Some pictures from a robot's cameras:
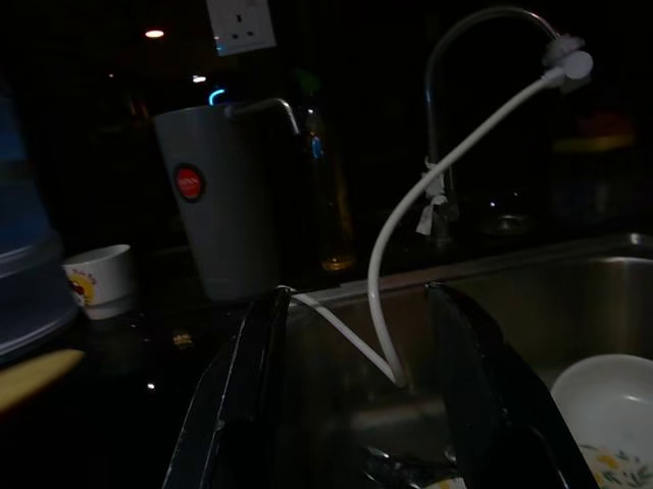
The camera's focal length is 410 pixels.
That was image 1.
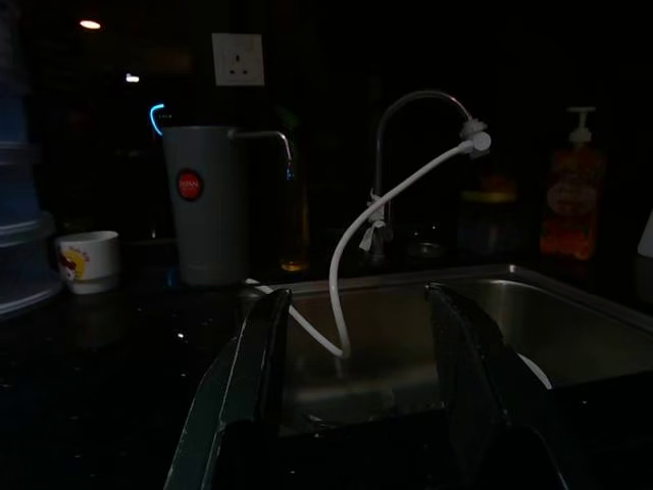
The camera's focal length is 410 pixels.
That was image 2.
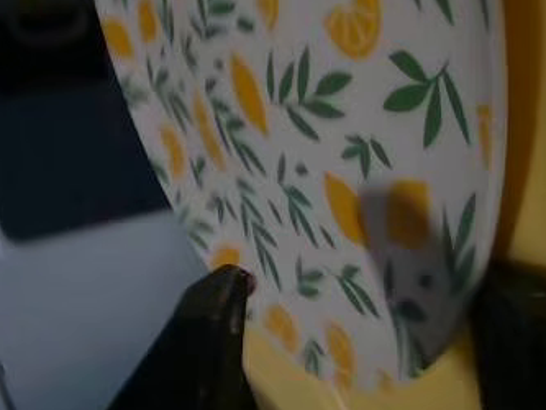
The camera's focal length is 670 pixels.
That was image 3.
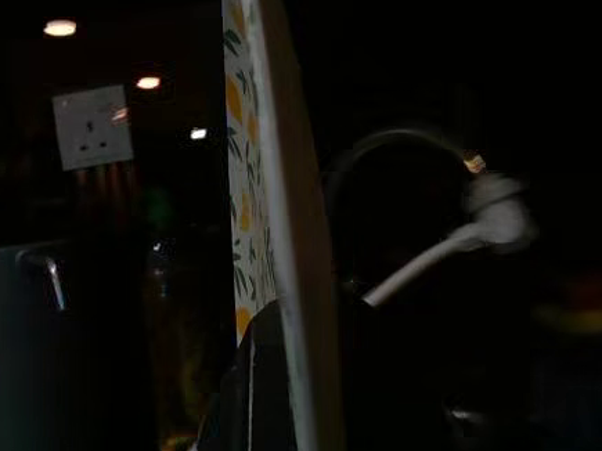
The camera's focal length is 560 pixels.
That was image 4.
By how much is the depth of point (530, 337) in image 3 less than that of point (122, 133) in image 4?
50.4 cm
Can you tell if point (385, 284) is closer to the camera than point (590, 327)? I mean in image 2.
no
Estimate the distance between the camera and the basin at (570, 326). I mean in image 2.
62.9 cm
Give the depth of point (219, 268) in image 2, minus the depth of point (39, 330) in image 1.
13.8 cm
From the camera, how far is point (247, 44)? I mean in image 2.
68.8 cm
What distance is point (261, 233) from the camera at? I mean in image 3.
16.8 cm
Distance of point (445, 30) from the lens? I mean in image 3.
8.6 cm
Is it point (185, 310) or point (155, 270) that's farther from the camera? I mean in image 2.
point (155, 270)
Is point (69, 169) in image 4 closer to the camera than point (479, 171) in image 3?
no
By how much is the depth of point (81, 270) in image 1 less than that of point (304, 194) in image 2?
17.9 cm
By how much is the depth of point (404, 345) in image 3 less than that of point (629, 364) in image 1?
36.1 cm
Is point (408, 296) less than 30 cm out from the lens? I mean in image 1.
no
